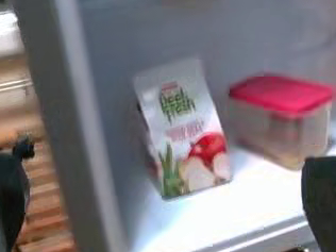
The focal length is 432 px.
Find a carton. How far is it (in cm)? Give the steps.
Location: (182, 129)
Edges: (162, 64), (200, 191)
Size in pixels = sqrt((200 - 162)^2 + (191 - 64)^2) = 133 px
True size ≈ 12.6 cm
Depth = focal length * true size / size in pixels = 432 * 12.6 / 133 = 40.9 cm
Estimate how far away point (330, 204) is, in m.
0.09
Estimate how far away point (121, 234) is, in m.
0.33
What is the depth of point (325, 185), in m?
0.09
